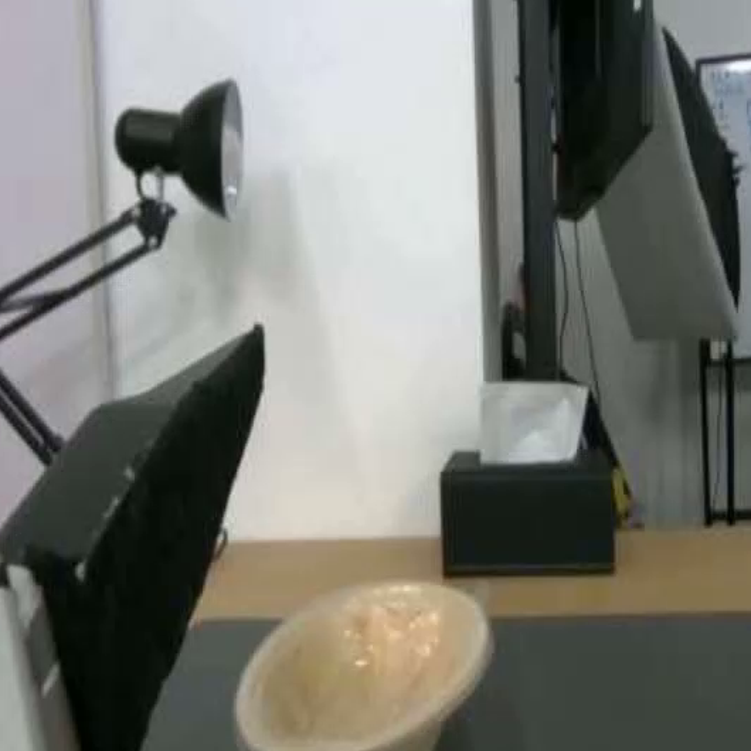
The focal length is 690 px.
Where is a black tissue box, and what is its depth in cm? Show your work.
Location: (515, 520)
Endpoints: (441, 514), (614, 514)
Size in the image = 614 − 441 = 173 px
Actual size ≈ 19.6 cm
Depth = focal length × actual size / size in the image = 690 × 19.6 / 173 = 78.2 cm
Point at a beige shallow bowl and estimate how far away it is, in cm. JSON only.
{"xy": [349, 690], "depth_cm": 50.0}
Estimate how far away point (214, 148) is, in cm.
78.5
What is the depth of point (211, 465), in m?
0.108
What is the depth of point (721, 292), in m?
1.826
